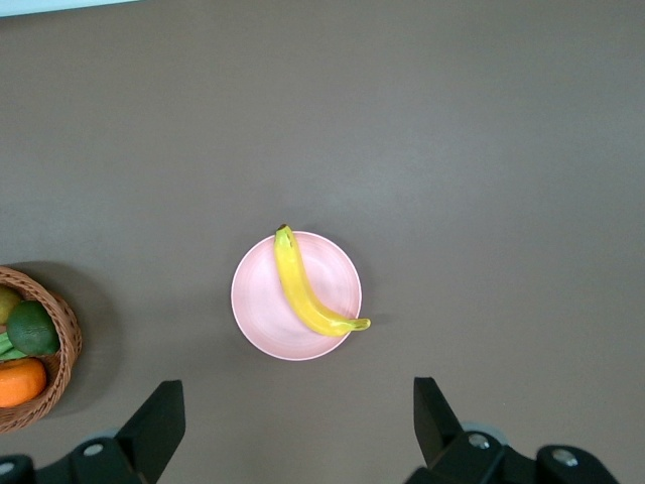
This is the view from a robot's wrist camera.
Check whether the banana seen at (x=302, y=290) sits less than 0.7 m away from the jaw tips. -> Yep
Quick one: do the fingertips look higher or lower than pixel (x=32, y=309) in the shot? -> Lower
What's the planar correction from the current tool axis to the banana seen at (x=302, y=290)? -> Left by 0.018 m; down by 0.056 m
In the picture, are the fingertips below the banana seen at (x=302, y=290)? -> Yep
